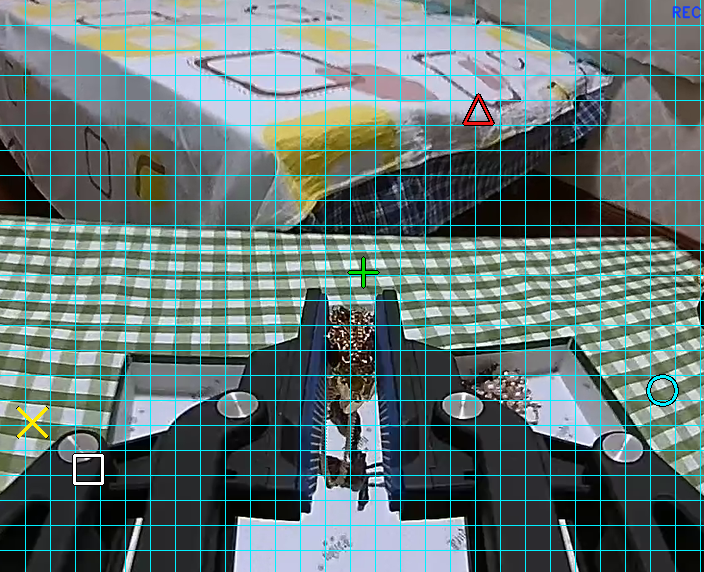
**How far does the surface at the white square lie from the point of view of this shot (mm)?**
62 millimetres.

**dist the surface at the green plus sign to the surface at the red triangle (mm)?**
538 millimetres.

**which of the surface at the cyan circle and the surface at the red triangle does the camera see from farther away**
The surface at the red triangle.

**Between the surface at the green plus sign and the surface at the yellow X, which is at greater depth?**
The surface at the green plus sign.

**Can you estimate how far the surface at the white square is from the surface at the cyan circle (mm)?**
454 millimetres.

